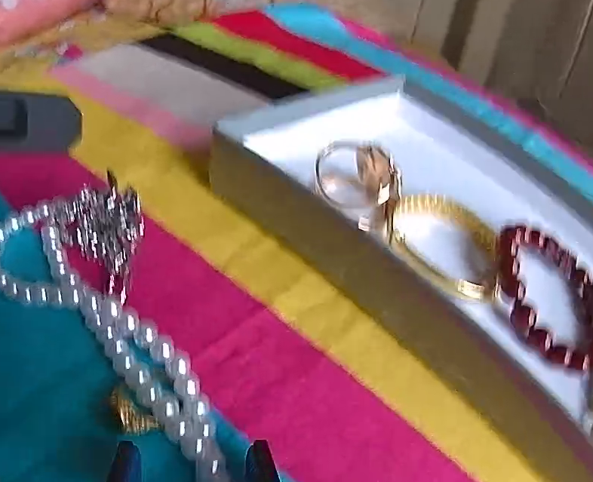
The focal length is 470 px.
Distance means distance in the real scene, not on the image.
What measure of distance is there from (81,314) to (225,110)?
0.560 ft

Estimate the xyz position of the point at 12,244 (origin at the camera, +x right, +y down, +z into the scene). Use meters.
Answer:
(-0.115, -0.003, 0.165)

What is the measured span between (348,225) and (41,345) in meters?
0.112

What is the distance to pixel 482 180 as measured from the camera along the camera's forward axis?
10.80 inches

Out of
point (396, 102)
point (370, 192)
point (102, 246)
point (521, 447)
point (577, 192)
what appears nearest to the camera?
point (521, 447)

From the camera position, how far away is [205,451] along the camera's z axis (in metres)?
0.119

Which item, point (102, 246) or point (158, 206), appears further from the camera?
point (158, 206)

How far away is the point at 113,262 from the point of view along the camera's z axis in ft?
0.533

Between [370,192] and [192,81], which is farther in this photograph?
[192,81]

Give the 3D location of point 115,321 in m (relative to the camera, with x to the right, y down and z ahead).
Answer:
(-0.059, 0.026, 0.144)

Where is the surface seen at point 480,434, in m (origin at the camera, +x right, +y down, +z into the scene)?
(0.068, 0.063, 0.145)

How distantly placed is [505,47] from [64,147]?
1.108 meters

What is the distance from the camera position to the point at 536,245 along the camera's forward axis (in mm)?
216

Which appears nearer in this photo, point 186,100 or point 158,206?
point 158,206

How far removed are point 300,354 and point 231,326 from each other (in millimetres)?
26

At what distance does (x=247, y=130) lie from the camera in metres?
0.206

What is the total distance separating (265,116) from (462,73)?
990 mm

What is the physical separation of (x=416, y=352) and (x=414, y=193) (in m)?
0.104

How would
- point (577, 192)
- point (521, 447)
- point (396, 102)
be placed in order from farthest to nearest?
point (396, 102) > point (577, 192) > point (521, 447)

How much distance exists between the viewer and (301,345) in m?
0.156

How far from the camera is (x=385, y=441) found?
13.6cm

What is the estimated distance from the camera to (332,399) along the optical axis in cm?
14.3

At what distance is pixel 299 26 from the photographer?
44.5 centimetres
